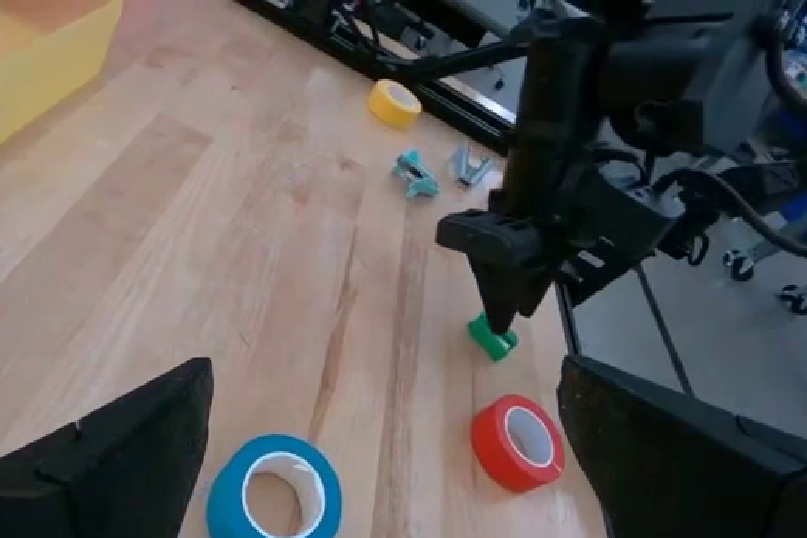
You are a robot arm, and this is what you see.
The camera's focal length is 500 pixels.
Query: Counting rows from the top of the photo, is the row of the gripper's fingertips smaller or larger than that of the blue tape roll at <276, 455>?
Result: smaller
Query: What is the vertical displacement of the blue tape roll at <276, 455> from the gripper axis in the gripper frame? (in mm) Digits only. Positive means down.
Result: 108
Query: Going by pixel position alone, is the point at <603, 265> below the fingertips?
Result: no
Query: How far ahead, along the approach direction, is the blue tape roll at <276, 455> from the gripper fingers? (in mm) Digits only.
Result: 107
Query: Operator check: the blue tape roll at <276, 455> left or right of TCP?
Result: left
